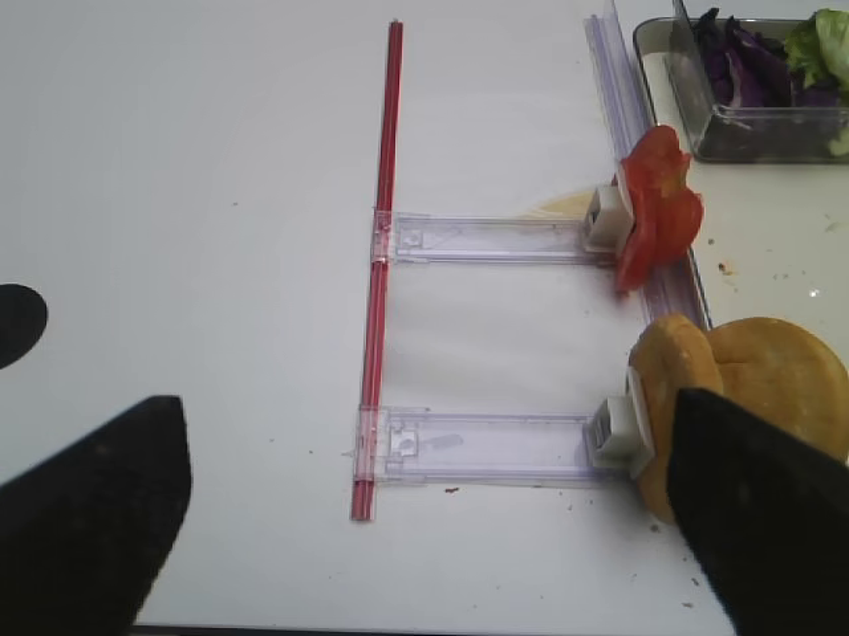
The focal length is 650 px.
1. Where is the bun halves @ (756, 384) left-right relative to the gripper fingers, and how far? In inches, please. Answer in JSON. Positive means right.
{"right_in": 5.8}
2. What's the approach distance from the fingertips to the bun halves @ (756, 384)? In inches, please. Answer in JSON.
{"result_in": 5.9}
